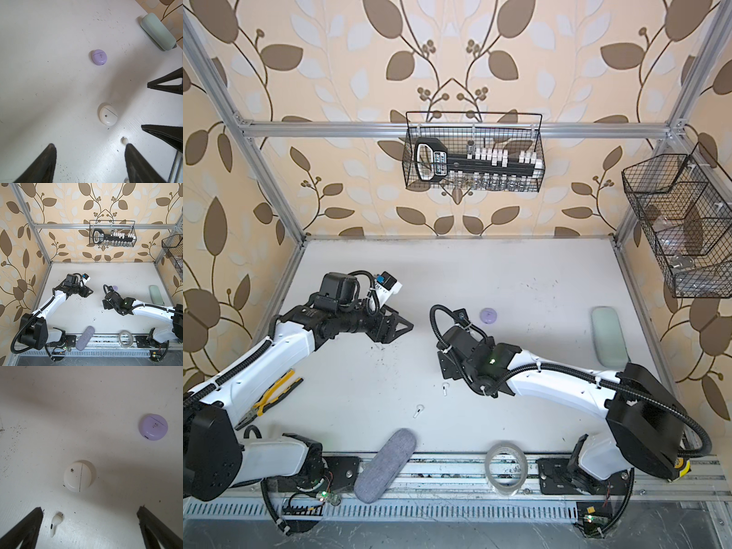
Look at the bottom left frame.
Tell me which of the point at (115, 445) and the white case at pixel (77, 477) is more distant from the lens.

the point at (115, 445)

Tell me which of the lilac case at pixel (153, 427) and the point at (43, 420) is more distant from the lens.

the point at (43, 420)

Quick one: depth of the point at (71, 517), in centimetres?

18.5 centimetres

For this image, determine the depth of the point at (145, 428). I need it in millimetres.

197 millimetres

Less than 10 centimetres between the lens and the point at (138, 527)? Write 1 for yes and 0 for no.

0

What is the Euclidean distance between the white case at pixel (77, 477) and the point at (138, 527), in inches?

5.2 inches

